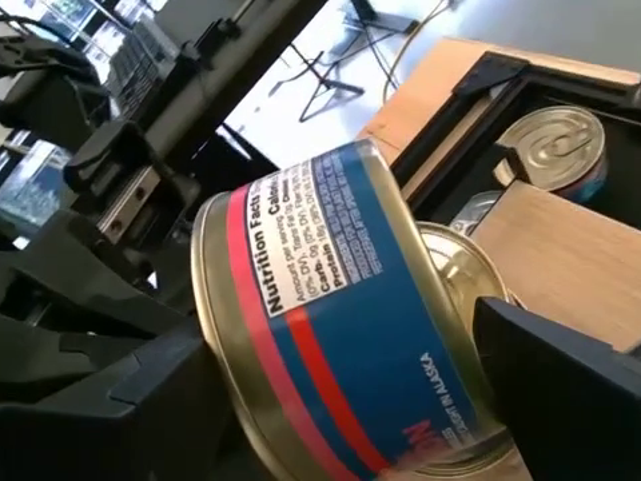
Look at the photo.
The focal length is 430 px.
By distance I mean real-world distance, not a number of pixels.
As the crow flies, pixel (339,79) to pixel (492,86) is 199.3 centimetres.
A straight line from pixel (82,340) to pixel (496,120) would be 43.6 centimetres long.
The depth of pixel (167,66) is 67.7 centimetres.
The distance between the camera and pixel (82,254) comes out to 14.4 centimetres.
Seen from the camera, pixel (31,257) lies at a depth of 13.7 centimetres.
